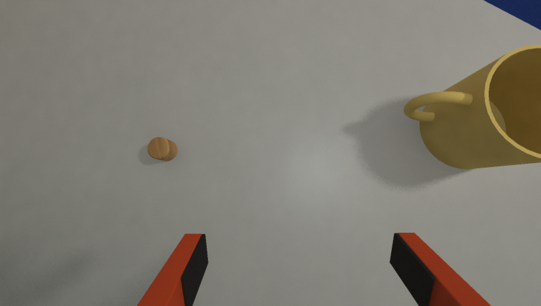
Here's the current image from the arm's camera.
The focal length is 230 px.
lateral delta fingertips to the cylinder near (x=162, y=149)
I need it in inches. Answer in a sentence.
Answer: The TCP must translate sideways to align with the cylinder near (x=162, y=149), by 5.1 inches to the left.
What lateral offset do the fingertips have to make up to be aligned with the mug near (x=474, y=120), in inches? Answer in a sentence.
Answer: Taken left-right from the claw, the mug near (x=474, y=120) is located 5.9 inches to the right.
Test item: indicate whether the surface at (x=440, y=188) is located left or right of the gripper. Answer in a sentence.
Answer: In this image, the surface at (x=440, y=188) sits on the gripper's right.
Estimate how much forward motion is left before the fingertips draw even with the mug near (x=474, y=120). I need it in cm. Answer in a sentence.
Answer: The gripper's remaining advance to be level with the mug near (x=474, y=120) is 9.8 centimeters.
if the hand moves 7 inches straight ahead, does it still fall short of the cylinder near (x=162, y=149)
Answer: no
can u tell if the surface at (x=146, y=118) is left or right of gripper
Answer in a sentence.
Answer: To bring the tool in line with the surface at (x=146, y=118), nudge it left.
